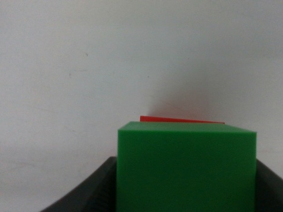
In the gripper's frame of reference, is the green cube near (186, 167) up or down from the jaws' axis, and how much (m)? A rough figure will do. 0.01 up
